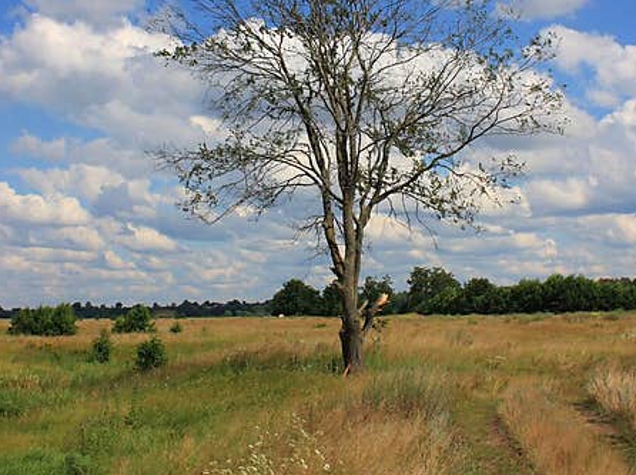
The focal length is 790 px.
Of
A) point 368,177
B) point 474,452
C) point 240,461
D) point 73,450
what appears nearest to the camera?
point 240,461

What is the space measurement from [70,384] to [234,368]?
8.15 meters

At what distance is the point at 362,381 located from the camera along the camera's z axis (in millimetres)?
18661

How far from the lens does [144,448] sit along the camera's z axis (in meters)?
14.9

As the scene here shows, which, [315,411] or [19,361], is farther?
[19,361]

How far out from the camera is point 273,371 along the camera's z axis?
81.7ft

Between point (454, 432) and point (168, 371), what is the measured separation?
53.0 ft

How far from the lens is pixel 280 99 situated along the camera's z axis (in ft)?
79.4

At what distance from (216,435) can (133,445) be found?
6.19 feet

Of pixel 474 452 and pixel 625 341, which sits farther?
pixel 625 341

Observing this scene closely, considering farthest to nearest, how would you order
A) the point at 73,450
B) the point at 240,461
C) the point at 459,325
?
the point at 459,325 → the point at 73,450 → the point at 240,461

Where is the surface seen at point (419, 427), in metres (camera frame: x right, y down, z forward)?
(1.71, 3.14, 13.34)

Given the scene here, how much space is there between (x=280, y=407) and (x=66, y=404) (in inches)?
385

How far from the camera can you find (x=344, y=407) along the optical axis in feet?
48.7

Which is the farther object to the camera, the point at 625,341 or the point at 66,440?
the point at 625,341

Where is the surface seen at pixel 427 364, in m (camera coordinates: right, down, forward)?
(3.46, 3.97, 25.04)

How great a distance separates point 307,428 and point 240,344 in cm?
2968

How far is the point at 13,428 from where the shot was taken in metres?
19.4

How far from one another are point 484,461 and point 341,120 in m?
13.8

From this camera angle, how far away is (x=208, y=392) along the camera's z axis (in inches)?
845

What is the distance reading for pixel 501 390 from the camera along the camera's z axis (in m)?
22.0

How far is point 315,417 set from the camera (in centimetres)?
1423

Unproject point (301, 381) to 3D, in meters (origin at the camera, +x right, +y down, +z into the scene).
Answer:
(-0.41, 3.79, 21.27)
